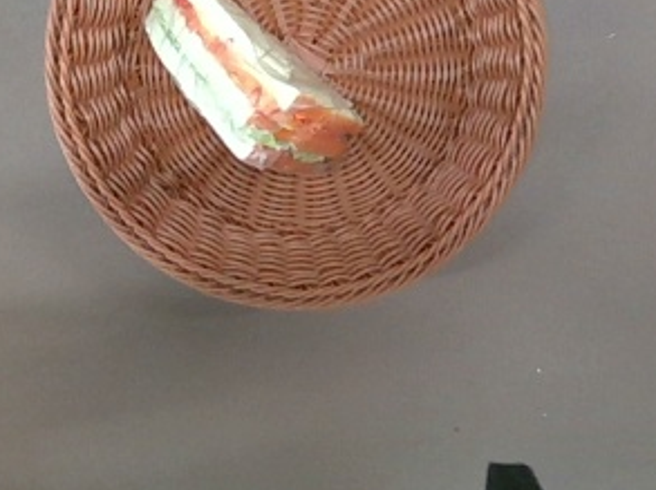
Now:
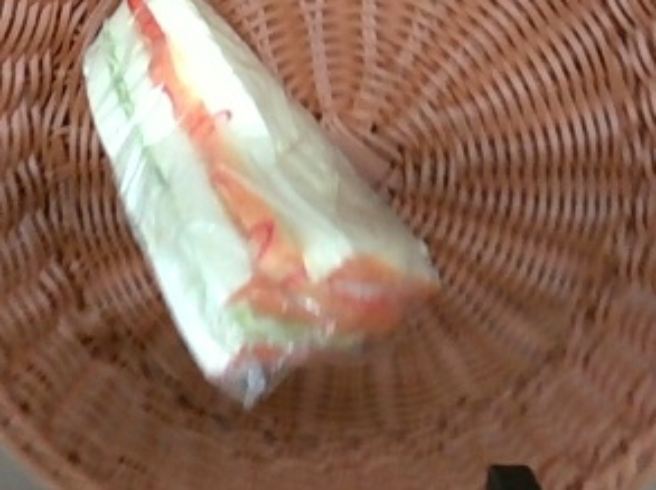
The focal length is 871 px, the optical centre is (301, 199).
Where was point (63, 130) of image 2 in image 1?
[137, 67]
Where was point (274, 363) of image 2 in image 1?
[273, 154]
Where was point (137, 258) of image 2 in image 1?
[189, 135]
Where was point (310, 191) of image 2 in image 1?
[278, 74]
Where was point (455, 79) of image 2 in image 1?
[355, 6]
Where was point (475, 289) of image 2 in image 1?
[385, 126]
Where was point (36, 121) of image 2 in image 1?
[121, 64]
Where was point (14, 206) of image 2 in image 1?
[116, 114]
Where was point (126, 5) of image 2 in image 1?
out of view
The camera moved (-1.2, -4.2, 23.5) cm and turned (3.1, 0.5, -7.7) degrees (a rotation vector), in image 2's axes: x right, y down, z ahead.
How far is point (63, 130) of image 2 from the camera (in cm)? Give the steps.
Same point in image 1: (137, 67)
Lens distortion: small
With the camera's turn undone = (137, 67) rotated by (-3.1, -0.5, 7.7) degrees = (146, 93)
Parallax in x = 146 - 63 = 83 px
Pixels from centre = 146 - 301 = -155 px
Depth = (focal length × move right - pixels from centre × move ahead) / parallax = (871 × (-1.2) - (-155) × 23.5) / 83 = (-1045.2 - (-3642.5)) / 83 = 2597.3 / 83 = 31.3 cm
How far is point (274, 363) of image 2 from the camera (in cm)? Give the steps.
Same point in image 1: (273, 154)
Lens distortion: small
With the camera's turn undone = (273, 154) rotated by (-3.1, -0.5, 7.7) degrees = (269, 197)
Parallax in y = 197 - 363 = -166 px
Pixels from centre = 197 - 199 = -2 px
Depth = (focal length × move down - pixels from centre × move ahead) / parallax = (871 × (-4.2) - (-2) × 23.5) / (-166) = (-3658.2 - (-47)) / (-166) = -3611.2 / (-166) = 21.8 cm
